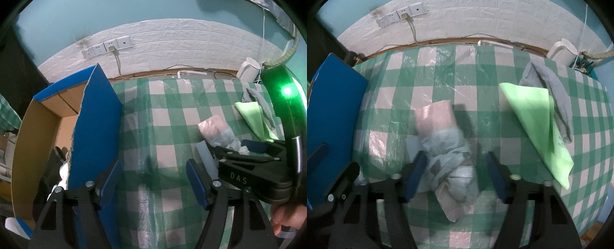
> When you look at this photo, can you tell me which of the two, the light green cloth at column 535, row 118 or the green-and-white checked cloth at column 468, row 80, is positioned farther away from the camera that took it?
the green-and-white checked cloth
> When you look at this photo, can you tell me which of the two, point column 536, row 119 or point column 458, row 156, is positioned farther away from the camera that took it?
point column 536, row 119
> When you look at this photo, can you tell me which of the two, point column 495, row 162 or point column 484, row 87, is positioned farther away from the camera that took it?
point column 484, row 87
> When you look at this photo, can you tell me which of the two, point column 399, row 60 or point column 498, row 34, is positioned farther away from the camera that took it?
point column 498, row 34
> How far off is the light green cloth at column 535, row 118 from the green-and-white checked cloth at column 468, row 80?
10.3 centimeters
